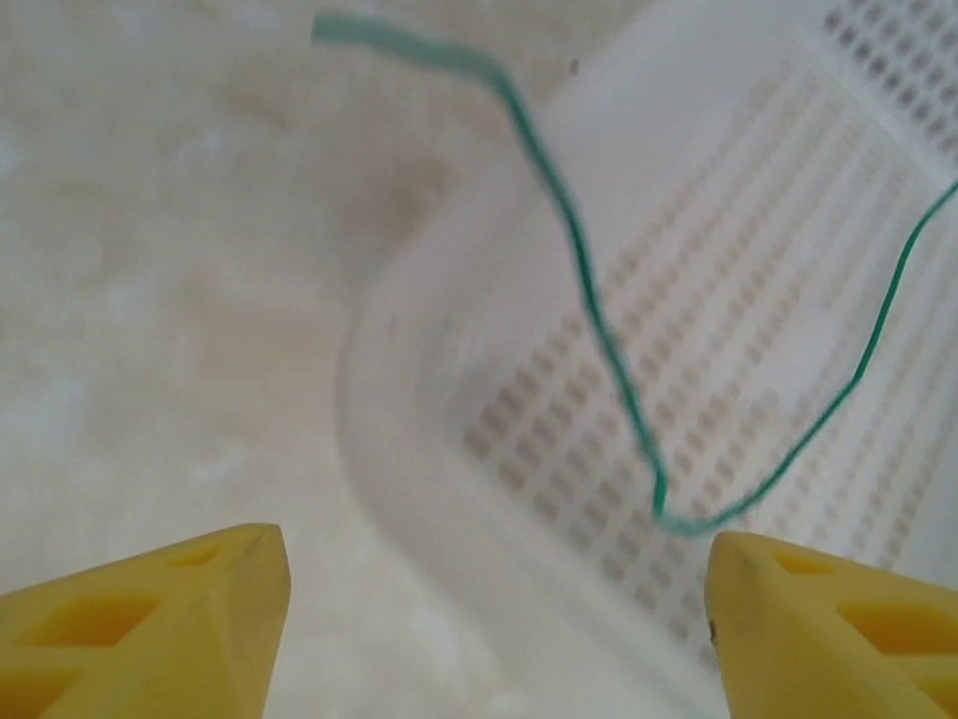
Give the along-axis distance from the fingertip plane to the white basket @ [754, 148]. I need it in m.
0.232 m
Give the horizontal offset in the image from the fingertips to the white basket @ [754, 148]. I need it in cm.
right 11.4 cm
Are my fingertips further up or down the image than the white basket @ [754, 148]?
down
